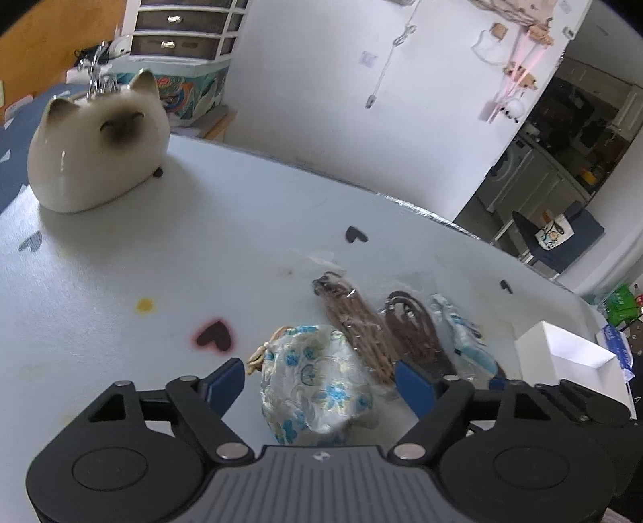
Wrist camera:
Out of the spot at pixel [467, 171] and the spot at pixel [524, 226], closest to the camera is the spot at pixel [467, 171].
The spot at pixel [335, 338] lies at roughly 18.6 cm from the camera.
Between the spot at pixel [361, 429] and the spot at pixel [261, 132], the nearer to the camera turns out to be the spot at pixel [361, 429].
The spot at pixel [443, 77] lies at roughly 82.1 cm from the camera.
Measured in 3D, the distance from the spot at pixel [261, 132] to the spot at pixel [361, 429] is 118.5 cm.
